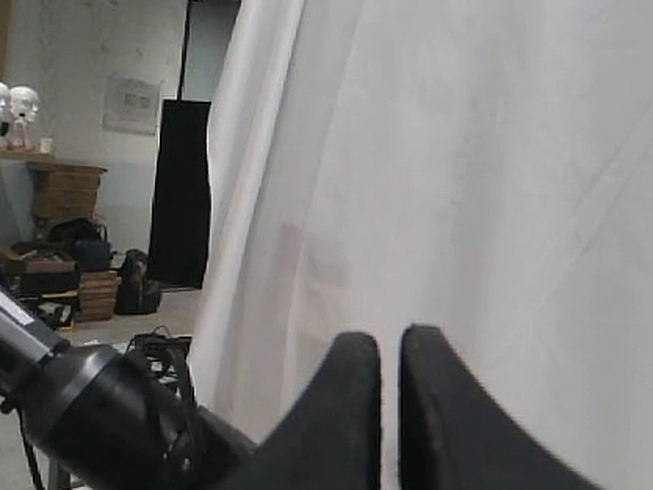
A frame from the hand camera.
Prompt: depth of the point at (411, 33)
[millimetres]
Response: The depth is 929 mm.

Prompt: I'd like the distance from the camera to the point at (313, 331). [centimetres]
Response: Its depth is about 101.1 cm.

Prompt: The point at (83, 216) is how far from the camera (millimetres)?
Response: Close to 4997 mm.

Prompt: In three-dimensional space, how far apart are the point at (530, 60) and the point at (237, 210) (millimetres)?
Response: Roughly 436 mm in a straight line.

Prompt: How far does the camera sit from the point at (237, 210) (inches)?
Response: About 41.5 in.

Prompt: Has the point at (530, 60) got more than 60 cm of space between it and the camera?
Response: yes

